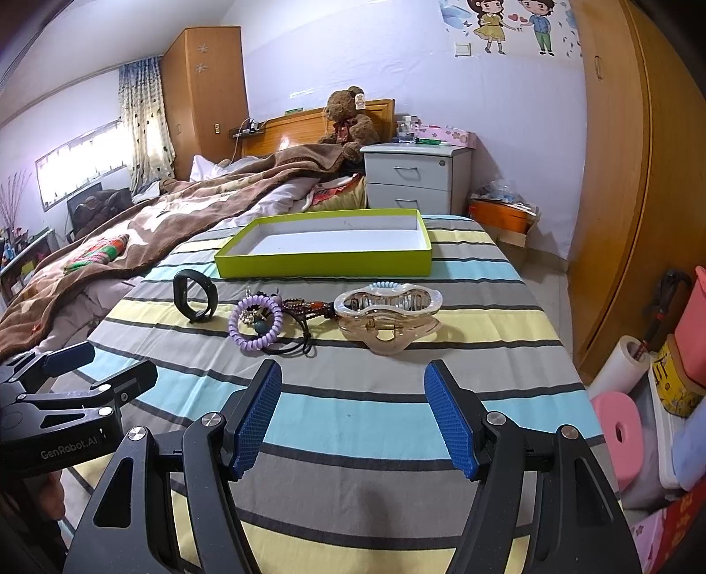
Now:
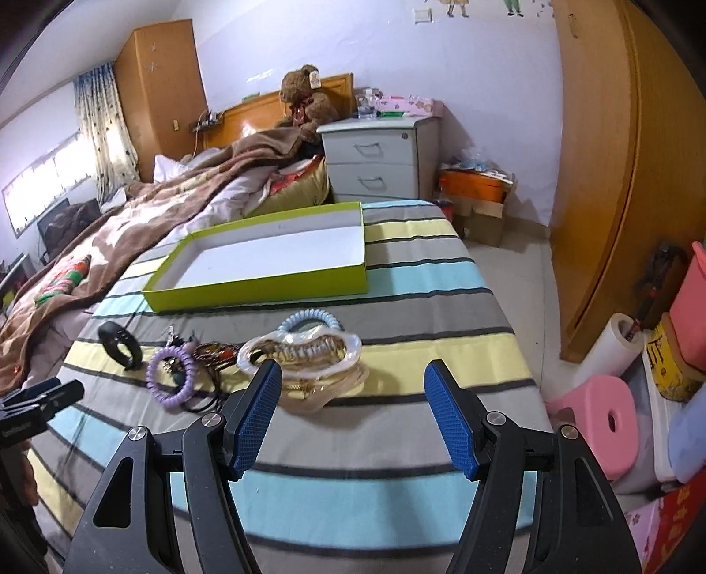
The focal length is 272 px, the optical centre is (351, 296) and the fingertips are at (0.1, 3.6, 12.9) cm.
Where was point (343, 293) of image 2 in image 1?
[408, 274]
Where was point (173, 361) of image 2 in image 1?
[256, 311]
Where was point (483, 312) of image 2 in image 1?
[521, 296]
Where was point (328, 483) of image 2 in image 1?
[415, 407]
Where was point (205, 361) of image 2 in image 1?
[295, 310]
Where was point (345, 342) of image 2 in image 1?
[429, 294]
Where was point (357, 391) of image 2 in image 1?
[431, 339]
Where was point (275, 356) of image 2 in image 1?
[368, 304]
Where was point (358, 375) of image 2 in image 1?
[433, 326]
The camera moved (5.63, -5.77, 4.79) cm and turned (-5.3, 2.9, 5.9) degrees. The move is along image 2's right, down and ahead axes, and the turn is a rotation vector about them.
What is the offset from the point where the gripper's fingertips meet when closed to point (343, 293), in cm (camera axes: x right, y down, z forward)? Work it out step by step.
Same point in image 1: (408, 274)
Lens distortion: small
Without the rotation = (408, 274) rotated by (5.3, -2.9, -5.9) degrees = (391, 244)
Shift in y = 244 − 293 = -49 px
Pixels from centre = 244 − 296 = -52 px
Depth = (focal length × move down − pixels from centre × move ahead) / shift = (272 × (-5.77) − (-52) × 4.79) / (-49) = (-1569.44 − (-249.08)) / (-49) = -1320.36 / (-49) = 26.9 cm
Right of the camera = (x − centre x) × depth / focal length = (343 − 351) × 26.9 / 272 = -0.8 cm
Down from the camera = (y − centre y) × depth / focal length = (293 − 296) × 26.9 / 272 = -0.3 cm
Offset = (right, down, depth) − fingertips = (-0.8, -0.3, 26.9) − (0.1, 3.6, 12.9) = (-0.9, -3.9, 14.0) cm
Would the fingertips close on that exact spot? no
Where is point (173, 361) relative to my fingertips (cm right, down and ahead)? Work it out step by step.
Same point in image 1: (256, 311)
Lens distortion: too large to triangulate
Estimated depth ≈ 20.4 cm
Right of the camera ≈ -16.1 cm
Down from the camera ≈ 5.9 cm
Offset = (right, down, depth) − fingertips = (-16.1, 5.9, 20.4) − (0.1, 3.6, 12.9) = (-16.2, 2.3, 7.5) cm
Would the fingertips close on that exact spot? no
